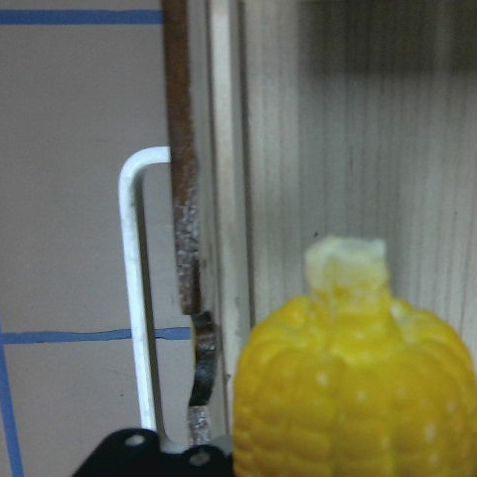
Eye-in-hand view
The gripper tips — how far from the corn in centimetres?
I estimate 6.4 centimeters.
